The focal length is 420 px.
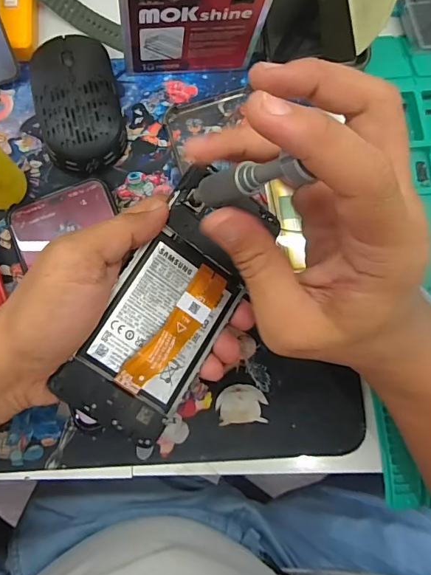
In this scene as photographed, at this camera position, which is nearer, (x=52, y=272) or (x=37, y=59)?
(x=52, y=272)

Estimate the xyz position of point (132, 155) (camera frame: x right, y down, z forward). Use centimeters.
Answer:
(-6.5, -10.3, 30.6)

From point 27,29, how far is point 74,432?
29.8 cm

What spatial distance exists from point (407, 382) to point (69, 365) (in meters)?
0.173

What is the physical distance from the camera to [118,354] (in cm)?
23.8

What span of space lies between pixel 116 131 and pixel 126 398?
0.588 feet

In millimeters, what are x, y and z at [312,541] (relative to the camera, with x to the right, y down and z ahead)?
(95, 267, 526)

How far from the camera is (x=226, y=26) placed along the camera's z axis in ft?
0.878

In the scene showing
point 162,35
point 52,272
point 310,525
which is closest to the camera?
point 52,272

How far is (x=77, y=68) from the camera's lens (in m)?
0.278

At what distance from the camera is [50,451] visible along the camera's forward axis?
288 millimetres

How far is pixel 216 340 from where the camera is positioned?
0.869 ft

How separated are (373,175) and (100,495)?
0.436 metres

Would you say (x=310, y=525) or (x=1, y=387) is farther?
(x=310, y=525)

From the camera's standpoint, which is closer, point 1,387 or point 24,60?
point 1,387

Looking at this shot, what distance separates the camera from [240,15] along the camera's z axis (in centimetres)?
25.9

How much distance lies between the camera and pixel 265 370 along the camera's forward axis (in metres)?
0.315

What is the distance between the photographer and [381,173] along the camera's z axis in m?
0.149

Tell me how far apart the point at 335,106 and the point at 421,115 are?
0.647 feet

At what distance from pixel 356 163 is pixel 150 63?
22.1 cm

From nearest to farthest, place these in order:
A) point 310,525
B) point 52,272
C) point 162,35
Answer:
point 52,272 → point 162,35 → point 310,525

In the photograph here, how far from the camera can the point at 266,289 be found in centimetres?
20.4

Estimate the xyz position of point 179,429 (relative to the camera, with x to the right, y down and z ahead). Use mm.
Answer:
(-29, 93, 304)
